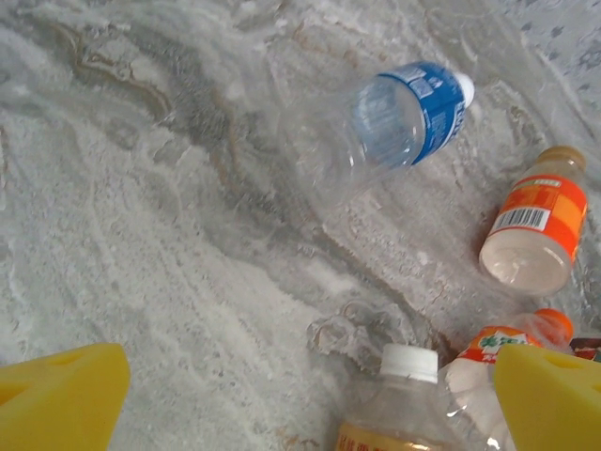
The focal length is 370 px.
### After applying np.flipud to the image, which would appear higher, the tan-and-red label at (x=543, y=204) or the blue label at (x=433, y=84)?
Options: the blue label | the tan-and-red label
the tan-and-red label

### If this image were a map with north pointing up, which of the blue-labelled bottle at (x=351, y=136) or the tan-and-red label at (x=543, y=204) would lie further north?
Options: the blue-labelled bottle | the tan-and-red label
the blue-labelled bottle

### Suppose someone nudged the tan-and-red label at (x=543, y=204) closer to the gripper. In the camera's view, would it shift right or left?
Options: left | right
left

